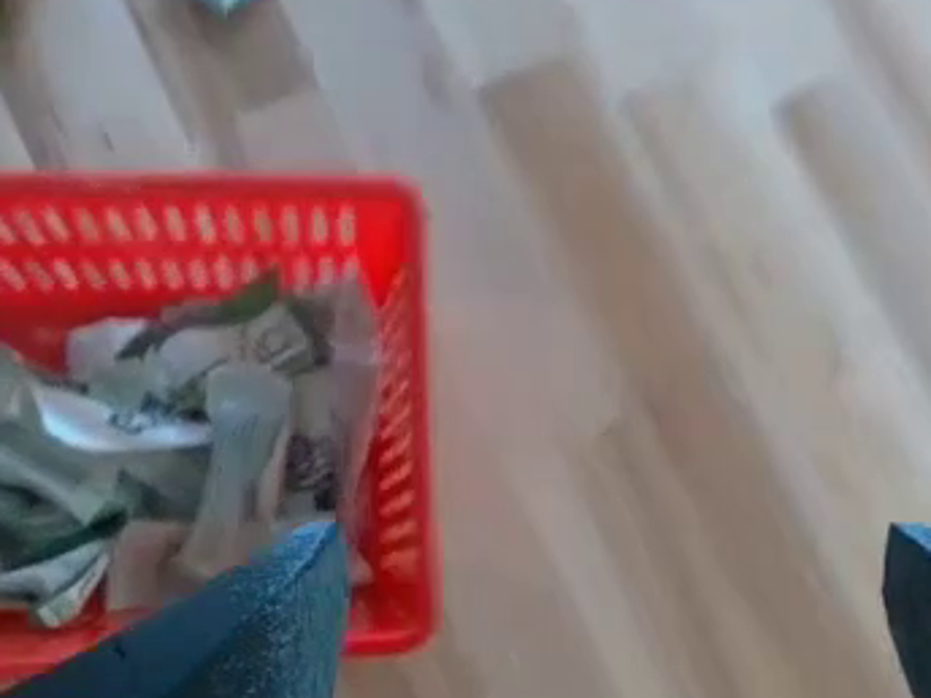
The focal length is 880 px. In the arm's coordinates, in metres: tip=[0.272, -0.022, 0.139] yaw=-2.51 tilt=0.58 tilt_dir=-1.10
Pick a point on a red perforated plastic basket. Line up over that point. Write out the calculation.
Red perforated plastic basket: pixel (52, 252)
Spot straight below the gripper: (525, 579)
Gap right in the picture ≈ -0.128 m
Gap up in the picture ≈ 0.081 m
Picture right, in the arm's axes = (cos(yaw), sin(yaw)) = (cos(-2.51), sin(-2.51)) = (-0.807, -0.590)
Picture up, in the arm's axes = (-sin(yaw), cos(yaw)) = (0.590, -0.807)
Move = gap right · picture right + gap up · picture up = -0.128 · (-0.807, -0.590) + 0.081 · (0.590, -0.807) = (0.151, 0.010) m
New position = tip + move = (0.272, -0.022) + (0.151, 0.010) = (0.423, -0.012) m
Length of the move = √(0.151² + 0.010²) = 0.151 m
Lined up to begin with (within 0.02 m)? 0.151 ≥ 0.02, so no
